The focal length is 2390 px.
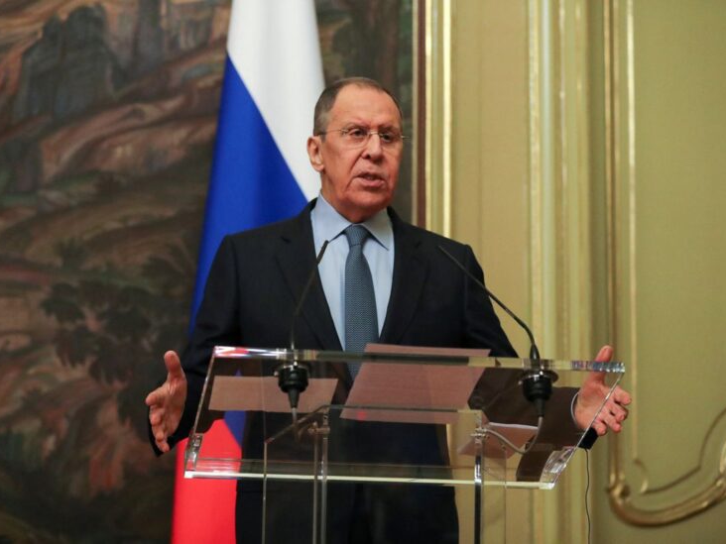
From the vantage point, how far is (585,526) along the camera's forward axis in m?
9.39

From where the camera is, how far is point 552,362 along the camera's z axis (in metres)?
4.38

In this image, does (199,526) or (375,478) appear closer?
(375,478)

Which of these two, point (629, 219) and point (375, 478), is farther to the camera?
point (629, 219)

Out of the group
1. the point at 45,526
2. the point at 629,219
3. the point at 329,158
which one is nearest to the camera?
the point at 329,158

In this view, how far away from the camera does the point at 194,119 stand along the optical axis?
9.04 m

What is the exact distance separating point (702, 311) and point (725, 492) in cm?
78

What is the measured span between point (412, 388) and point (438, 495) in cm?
20

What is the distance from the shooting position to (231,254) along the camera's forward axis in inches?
255

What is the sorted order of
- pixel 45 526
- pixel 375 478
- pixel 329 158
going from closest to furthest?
pixel 375 478
pixel 329 158
pixel 45 526

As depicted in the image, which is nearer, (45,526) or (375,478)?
(375,478)

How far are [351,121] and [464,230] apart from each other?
9.16 ft

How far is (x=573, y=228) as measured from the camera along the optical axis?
9612 millimetres

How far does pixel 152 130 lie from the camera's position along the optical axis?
8.96m

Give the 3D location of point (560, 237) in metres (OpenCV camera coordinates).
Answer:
(0.79, -0.14, 9.59)

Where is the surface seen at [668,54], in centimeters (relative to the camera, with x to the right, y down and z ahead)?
(129, -92, 1009)

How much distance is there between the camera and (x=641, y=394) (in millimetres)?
9723

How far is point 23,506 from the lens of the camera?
835 centimetres

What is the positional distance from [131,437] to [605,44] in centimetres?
281

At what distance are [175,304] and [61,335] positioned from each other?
458 mm

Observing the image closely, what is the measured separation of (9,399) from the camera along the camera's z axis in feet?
27.7

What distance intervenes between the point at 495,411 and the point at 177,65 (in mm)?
4812

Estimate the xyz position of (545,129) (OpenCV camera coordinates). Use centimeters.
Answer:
(74, -58, 967)
